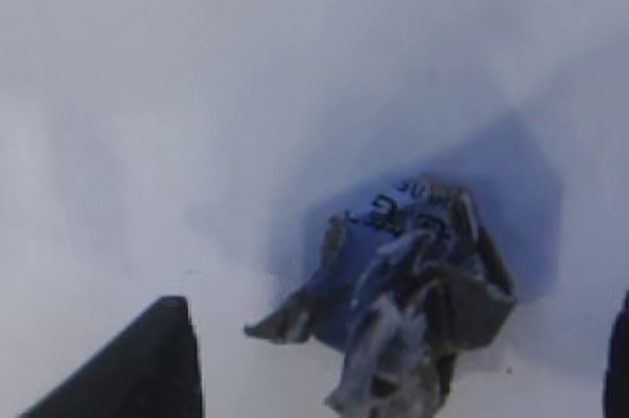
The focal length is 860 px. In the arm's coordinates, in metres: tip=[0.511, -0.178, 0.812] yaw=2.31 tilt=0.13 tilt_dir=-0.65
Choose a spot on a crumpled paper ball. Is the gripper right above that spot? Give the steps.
Crumpled paper ball: at (399, 302)
Going straight down, the gripper lands at: (397, 317)
Error right in the image ≈ 0.000 m
Error up in the image ≈ 0.006 m
Image right, in the arm's axes = (cos(yaw), sin(yaw)) = (cos(2.31), sin(2.31)) = (-0.674, 0.739)
Image up, in the arm's axes = (-sin(yaw), cos(yaw)) = (-0.739, -0.674)
Move = error right * image right + error up * image up = 0.000 * (-0.674, 0.739) + 0.006 * (-0.739, -0.674) = (-0.004, -0.004) m
New position = tip + move = (0.511, -0.178) + (-0.004, -0.004) = (0.507, -0.182) m
Length of the move = sqrt((-0.004)^2 + (-0.004)^2) = 0.006 m
Lined up (within 0.02 m)? 0.006 < 0.02, so yes
